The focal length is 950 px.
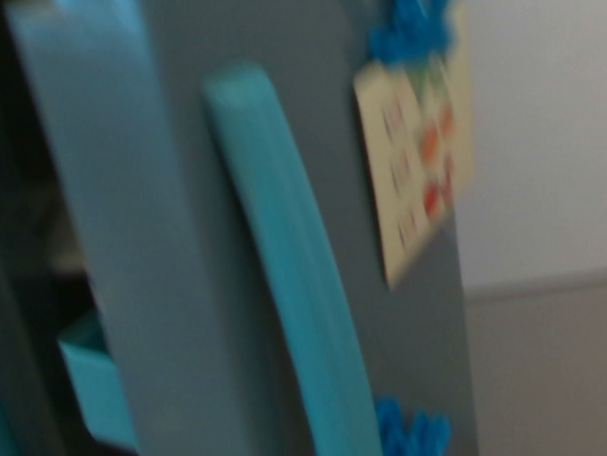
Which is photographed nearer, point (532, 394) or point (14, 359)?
point (14, 359)

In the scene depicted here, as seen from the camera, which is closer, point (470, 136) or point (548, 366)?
point (470, 136)

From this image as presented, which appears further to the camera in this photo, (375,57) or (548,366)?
(548,366)

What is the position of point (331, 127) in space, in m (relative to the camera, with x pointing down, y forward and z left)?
(-0.029, 0.269, -0.008)

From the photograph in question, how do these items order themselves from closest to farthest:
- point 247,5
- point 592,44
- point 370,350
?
point 247,5 → point 370,350 → point 592,44

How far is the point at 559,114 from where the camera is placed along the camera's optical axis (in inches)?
20.45

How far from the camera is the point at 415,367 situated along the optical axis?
34.0 cm

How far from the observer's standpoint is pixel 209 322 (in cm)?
23.7

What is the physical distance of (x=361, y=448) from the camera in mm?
257

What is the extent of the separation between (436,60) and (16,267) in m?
0.162

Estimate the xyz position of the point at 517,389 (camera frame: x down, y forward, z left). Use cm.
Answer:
(9.8, 59.4, -13.0)

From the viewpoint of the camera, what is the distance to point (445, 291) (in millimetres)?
359

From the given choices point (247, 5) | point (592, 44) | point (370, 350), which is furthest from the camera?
point (592, 44)

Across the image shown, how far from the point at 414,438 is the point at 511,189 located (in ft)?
0.790

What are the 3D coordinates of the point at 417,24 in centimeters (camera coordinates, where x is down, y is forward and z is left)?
(-6.1, 28.6, -3.4)

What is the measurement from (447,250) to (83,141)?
0.172 meters

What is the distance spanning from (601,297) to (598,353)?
38 mm

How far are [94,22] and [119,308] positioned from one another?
79mm

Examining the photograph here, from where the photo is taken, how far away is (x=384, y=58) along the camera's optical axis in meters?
0.280

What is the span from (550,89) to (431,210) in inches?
8.36

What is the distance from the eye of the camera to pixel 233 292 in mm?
235

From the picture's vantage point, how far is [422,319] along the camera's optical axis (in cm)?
34.2

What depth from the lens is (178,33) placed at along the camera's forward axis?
205mm
